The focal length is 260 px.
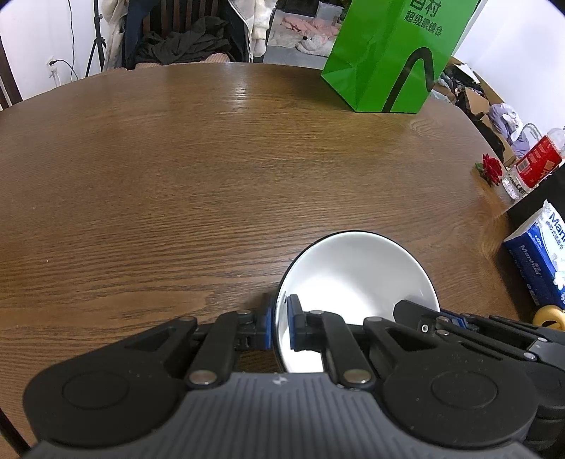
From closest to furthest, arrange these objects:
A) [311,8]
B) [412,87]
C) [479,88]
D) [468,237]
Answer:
[468,237] → [412,87] → [479,88] → [311,8]

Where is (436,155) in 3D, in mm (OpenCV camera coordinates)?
(249, -127, 358)

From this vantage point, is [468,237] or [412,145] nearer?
[468,237]

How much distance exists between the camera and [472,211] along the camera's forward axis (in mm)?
320

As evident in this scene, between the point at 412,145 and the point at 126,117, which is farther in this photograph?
the point at 412,145

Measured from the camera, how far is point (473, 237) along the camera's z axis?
0.962 ft

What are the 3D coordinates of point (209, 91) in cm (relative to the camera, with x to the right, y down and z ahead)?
(-9.3, -18.7, 29.9)

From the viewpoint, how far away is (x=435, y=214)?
28.9 cm

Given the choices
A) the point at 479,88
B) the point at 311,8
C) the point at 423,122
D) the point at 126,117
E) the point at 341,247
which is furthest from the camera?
the point at 311,8

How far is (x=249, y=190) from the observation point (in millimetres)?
239

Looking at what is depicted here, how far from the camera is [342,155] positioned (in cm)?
29.3

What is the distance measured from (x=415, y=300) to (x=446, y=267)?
0.13 meters

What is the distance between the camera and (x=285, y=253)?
0.713 feet

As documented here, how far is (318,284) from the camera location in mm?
173

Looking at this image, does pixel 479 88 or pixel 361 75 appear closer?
pixel 361 75

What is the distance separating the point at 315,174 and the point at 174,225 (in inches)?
5.81

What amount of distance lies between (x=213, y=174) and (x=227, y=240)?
7.1cm

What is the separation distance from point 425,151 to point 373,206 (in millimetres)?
184

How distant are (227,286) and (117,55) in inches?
43.05

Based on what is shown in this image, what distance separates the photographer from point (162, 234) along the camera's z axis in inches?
7.84

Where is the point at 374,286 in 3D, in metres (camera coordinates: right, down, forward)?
(0.068, 0.038, 0.182)

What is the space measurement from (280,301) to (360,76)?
33.7 centimetres

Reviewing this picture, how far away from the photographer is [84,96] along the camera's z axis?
0.830 feet
